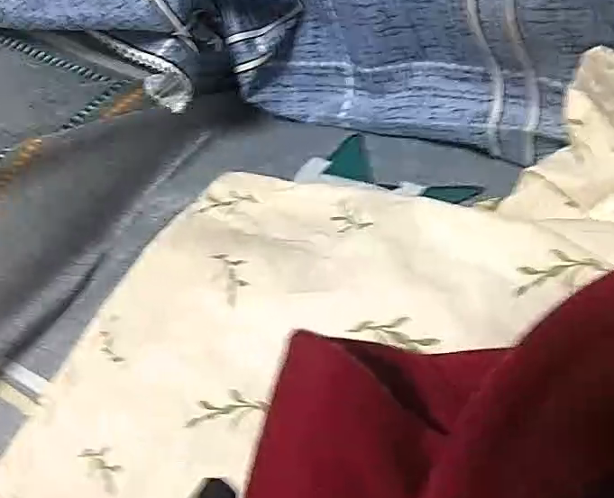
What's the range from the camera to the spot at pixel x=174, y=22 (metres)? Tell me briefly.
Roughly 0.229 m.

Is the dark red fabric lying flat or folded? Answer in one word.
Folded

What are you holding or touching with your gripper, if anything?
Can't tell; only a small black tip, possibly the gripper, shows at the bottom edge.

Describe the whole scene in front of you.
Several pieces of fabric lie across one another. A cream cloth with green leafy sprigs fills the middle, with a dark red cloth at the lower right and a blue fabric with pale stripes along the top. Beneath them is a grey patterned fabric with dark green pointed shapes.

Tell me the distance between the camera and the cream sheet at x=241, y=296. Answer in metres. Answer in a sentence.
It's roughly 0.186 m from the lens.

